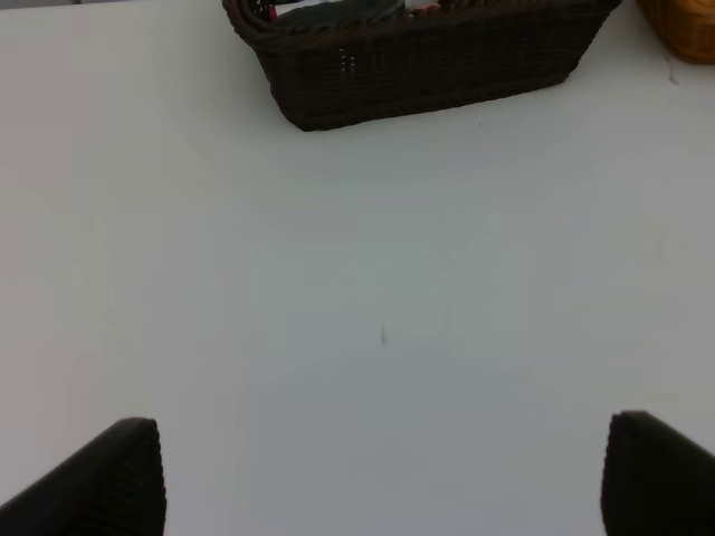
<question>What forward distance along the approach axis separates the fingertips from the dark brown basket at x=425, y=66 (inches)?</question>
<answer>15.6 inches.</answer>
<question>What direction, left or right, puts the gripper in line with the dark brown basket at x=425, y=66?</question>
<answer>Right.</answer>
